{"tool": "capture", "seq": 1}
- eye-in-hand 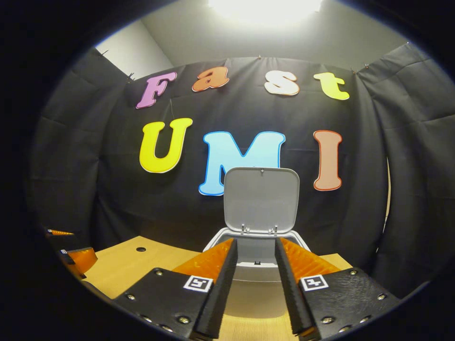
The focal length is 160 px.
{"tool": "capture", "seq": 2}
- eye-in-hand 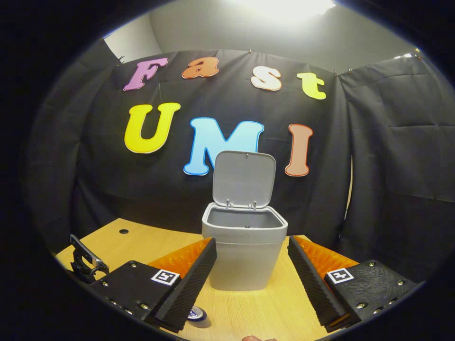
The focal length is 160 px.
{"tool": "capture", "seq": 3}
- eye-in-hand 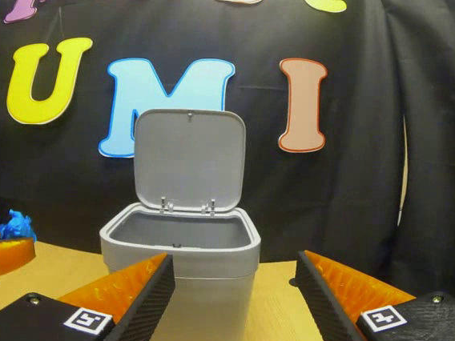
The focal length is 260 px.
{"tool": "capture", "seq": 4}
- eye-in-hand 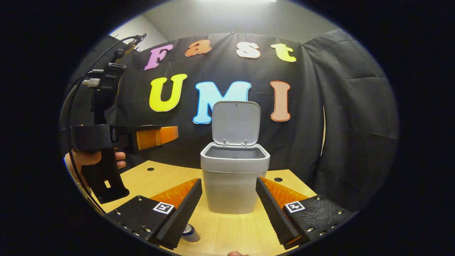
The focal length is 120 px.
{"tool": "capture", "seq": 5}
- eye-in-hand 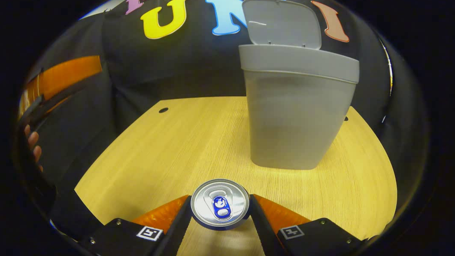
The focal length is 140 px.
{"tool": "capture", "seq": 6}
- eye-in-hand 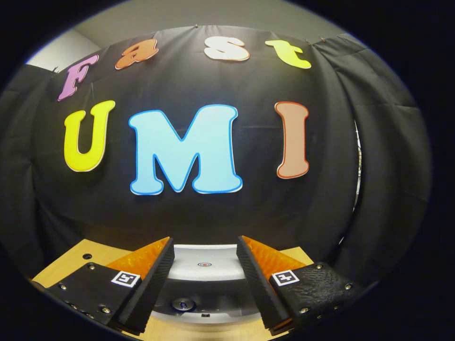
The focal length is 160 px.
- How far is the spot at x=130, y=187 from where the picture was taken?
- 40.1 cm
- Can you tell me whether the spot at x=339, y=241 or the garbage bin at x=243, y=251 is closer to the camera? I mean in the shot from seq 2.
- the garbage bin at x=243, y=251
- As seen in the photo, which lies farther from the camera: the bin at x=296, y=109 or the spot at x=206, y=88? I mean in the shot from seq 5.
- the spot at x=206, y=88
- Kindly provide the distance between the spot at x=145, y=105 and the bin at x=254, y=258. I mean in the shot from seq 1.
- 102.1 cm
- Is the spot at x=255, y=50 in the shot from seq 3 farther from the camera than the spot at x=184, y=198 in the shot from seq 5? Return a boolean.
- true
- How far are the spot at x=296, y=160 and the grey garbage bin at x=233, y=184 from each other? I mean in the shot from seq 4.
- 63.0 cm
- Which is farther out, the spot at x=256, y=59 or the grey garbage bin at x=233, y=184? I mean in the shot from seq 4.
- the spot at x=256, y=59
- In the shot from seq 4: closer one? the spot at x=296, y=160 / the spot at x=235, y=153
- the spot at x=235, y=153
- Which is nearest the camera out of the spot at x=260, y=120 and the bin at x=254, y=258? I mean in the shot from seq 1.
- the bin at x=254, y=258
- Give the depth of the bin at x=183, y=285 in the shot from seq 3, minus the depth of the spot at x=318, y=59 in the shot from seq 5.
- 14.1 cm
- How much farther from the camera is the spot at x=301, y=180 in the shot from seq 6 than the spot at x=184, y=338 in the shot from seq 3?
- 22.6 cm
